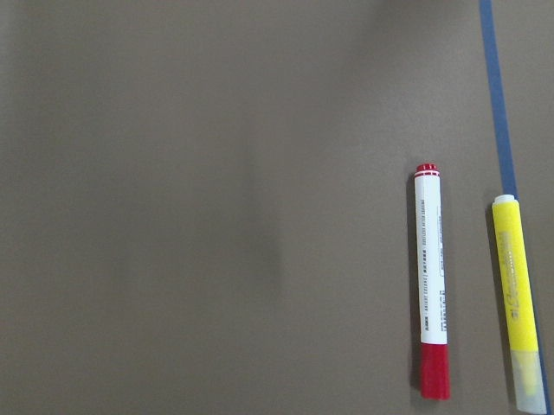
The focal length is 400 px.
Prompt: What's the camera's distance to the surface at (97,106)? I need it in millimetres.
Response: about 275 millimetres

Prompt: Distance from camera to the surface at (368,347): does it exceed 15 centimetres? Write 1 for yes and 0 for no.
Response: 1

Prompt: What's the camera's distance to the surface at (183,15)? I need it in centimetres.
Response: about 29.3 centimetres

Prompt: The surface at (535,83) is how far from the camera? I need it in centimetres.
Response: about 29.4 centimetres

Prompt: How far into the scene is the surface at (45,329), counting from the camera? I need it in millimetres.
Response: about 244 millimetres

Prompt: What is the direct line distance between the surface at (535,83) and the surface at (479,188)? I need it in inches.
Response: about 3.8 inches

